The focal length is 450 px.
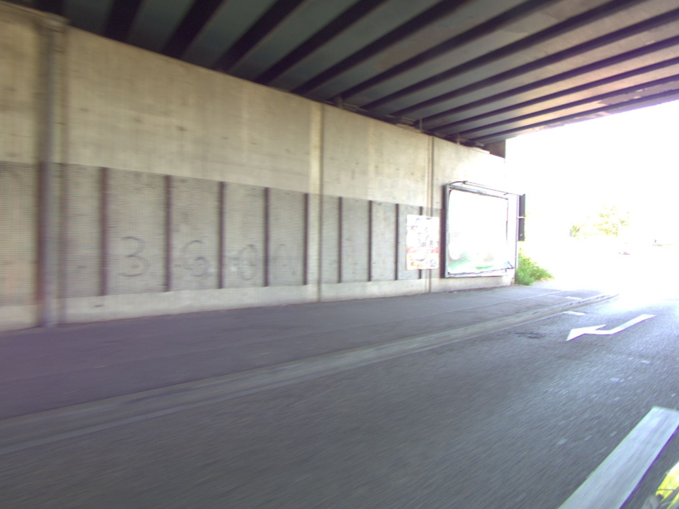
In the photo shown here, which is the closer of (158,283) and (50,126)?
(50,126)

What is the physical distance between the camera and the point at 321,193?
34.0ft

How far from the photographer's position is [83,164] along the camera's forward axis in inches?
272

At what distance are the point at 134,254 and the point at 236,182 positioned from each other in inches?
94.2

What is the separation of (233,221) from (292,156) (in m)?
2.03

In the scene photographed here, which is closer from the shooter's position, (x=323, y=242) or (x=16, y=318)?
(x=16, y=318)

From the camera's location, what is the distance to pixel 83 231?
6938 mm

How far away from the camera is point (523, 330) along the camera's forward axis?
28.2 feet

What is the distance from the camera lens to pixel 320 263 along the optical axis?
10422 mm

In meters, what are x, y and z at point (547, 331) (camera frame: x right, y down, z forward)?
(3.85, 1.36, 8.51)

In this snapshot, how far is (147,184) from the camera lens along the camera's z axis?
25.0 feet

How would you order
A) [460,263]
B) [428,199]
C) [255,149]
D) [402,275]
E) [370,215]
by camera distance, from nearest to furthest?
[255,149], [370,215], [402,275], [428,199], [460,263]

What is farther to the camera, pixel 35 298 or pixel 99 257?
pixel 99 257

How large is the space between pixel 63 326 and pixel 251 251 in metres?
3.60

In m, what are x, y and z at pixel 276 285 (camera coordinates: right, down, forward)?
(-1.35, 0.63, 9.52)

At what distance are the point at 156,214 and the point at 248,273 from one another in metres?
2.17

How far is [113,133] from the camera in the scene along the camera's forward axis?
722 centimetres

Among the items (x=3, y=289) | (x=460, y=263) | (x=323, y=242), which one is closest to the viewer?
(x=3, y=289)

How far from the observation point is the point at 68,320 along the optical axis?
6.82 meters

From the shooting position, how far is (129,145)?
7.40 metres

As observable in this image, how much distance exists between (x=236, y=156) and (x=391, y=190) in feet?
15.3

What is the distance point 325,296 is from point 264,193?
2.77 m

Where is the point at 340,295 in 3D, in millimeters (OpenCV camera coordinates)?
(10, 938, 10814)
